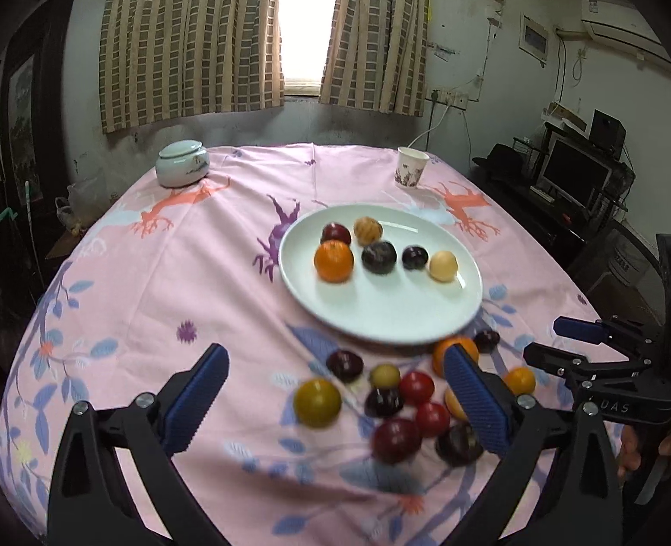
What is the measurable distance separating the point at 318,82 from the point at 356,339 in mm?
1165

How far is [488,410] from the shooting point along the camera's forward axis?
6.9cm

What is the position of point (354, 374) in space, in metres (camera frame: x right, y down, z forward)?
(0.017, 0.088, 0.219)

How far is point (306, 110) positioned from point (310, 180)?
0.724 meters

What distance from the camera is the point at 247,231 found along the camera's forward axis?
37.2 cm

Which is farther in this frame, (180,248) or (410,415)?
(180,248)

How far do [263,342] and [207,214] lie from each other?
0.929 feet

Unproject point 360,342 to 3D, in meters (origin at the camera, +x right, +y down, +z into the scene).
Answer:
(0.025, 0.070, 0.260)

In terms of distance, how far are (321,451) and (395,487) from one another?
0.067 meters

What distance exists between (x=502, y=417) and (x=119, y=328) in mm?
345

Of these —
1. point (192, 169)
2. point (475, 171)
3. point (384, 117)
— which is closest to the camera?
point (192, 169)

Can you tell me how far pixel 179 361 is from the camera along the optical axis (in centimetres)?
21.9

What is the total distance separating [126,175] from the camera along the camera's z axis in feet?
3.272

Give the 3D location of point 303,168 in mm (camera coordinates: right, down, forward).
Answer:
(-74, -246, 591)

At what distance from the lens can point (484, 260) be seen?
381 millimetres

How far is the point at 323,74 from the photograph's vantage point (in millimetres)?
853

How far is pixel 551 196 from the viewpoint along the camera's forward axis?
0.950 m

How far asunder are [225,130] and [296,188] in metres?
0.822

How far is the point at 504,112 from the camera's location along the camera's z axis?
3.527 ft

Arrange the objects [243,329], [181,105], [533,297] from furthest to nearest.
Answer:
1. [181,105]
2. [533,297]
3. [243,329]

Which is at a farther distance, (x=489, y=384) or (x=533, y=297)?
(x=533, y=297)

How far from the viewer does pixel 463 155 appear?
1246mm
